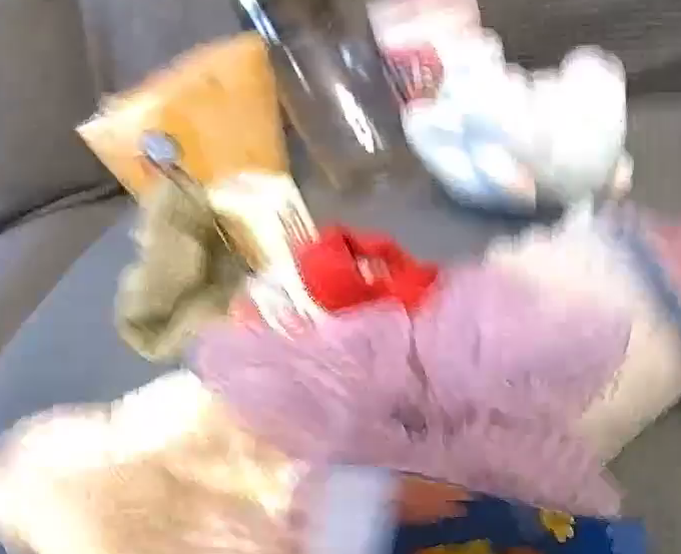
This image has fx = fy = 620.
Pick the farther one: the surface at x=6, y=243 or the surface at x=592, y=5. the surface at x=6, y=243
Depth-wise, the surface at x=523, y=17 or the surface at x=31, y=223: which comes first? the surface at x=523, y=17
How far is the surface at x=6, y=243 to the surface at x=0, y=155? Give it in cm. 9.0 cm
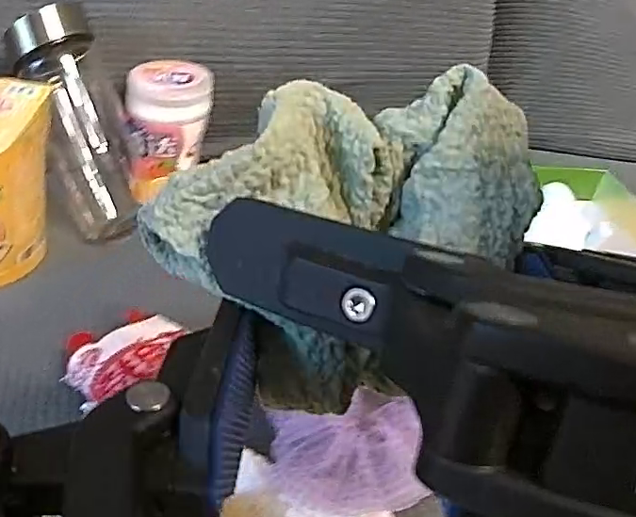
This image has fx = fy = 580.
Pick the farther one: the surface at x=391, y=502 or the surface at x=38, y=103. the surface at x=38, y=103
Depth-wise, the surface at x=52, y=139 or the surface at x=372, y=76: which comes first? the surface at x=52, y=139
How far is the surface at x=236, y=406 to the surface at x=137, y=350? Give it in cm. 20.4 cm
